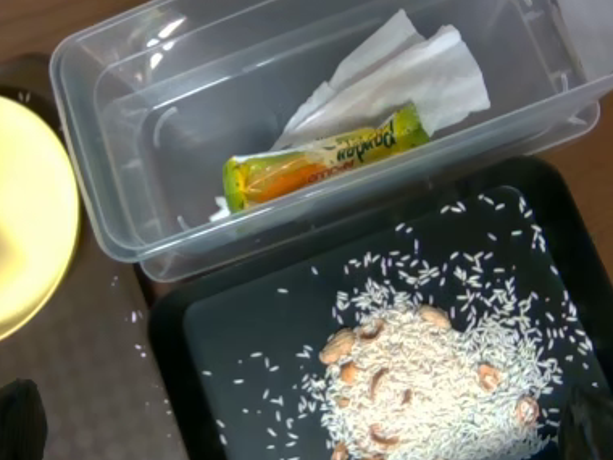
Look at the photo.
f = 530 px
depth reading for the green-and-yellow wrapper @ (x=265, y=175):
32.9 cm
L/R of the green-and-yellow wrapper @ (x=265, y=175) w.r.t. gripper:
Left
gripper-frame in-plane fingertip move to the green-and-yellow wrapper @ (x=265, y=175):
2.1 cm left / 3.0 cm down
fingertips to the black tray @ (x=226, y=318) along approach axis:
22.9 cm
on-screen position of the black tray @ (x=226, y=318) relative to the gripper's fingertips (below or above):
Above
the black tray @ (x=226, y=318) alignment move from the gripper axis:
4.8 cm left / 12.7 cm down
